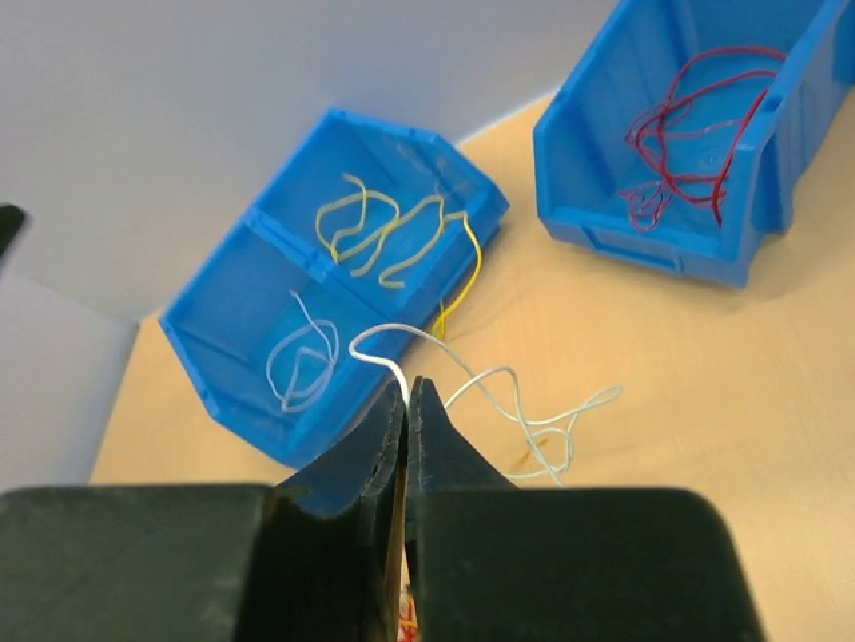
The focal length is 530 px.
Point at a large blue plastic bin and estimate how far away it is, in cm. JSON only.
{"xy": [585, 163], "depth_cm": 40.9}
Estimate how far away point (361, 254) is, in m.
0.601
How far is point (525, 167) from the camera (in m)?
0.532
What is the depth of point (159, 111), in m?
0.577
